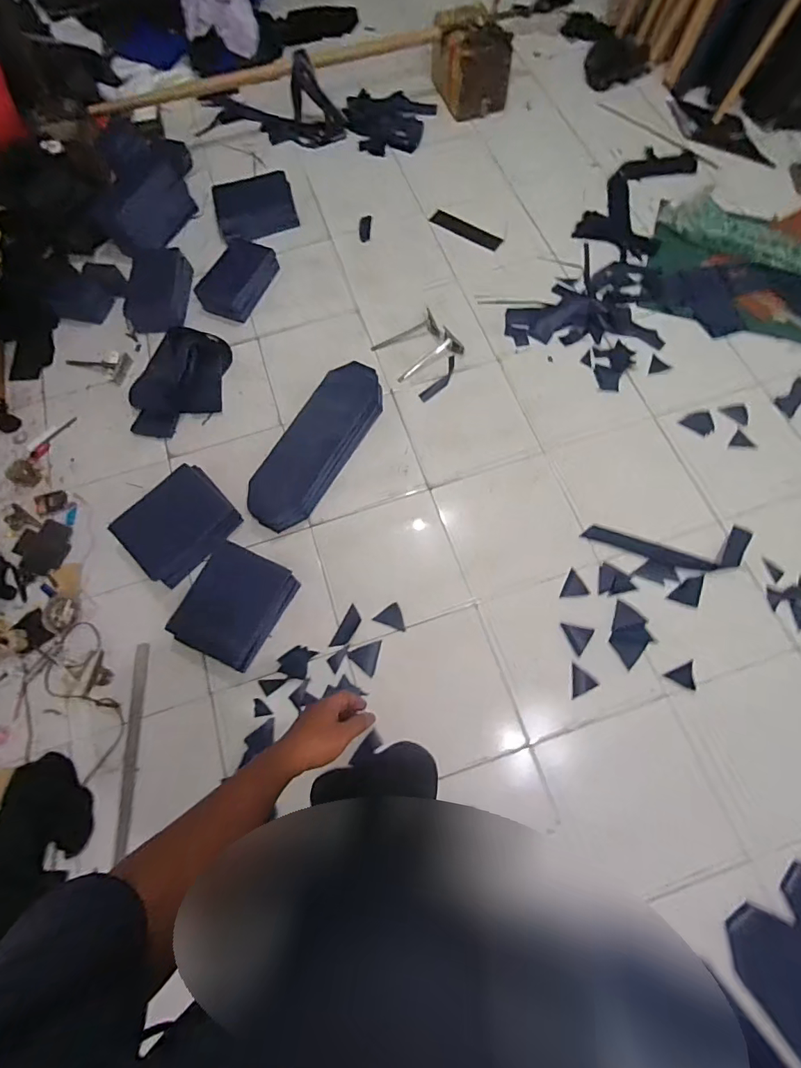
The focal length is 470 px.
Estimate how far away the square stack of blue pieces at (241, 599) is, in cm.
139.6
